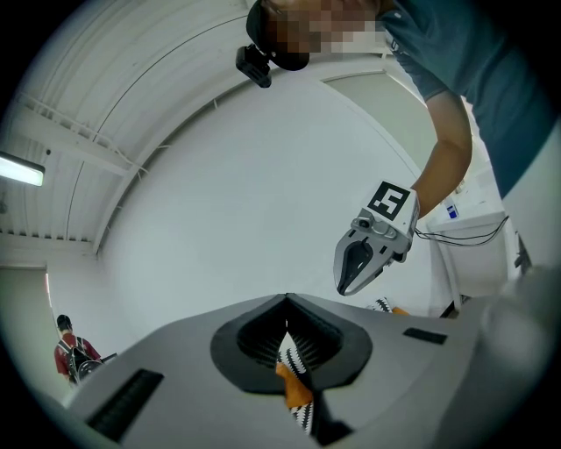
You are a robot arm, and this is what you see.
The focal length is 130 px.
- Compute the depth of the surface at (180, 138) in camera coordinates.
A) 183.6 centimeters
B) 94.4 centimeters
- B
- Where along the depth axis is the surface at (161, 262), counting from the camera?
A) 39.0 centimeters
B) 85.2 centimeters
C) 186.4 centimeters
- B
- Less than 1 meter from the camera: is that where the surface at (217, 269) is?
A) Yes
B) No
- A
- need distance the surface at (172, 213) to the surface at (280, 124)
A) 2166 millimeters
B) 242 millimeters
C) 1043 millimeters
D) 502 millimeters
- C
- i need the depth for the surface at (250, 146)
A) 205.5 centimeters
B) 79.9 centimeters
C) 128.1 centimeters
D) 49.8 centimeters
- B
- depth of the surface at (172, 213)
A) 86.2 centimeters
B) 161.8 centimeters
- A
